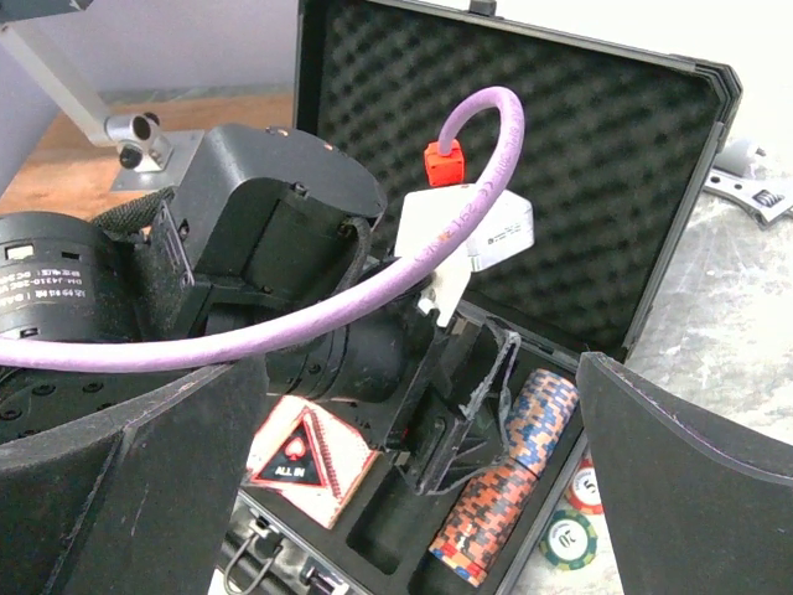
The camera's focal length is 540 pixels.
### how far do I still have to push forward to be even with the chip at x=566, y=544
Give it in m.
The approach-axis offset between the TCP and the chip at x=566, y=544 is 0.029 m.

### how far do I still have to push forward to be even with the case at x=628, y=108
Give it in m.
The approach-axis offset between the TCP and the case at x=628, y=108 is 0.230 m.

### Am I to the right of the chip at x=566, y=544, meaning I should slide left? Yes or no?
No

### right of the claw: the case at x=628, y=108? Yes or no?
Yes

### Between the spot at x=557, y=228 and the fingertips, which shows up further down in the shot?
The fingertips are further down in the shot.

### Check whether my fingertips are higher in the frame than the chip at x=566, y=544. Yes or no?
Yes.

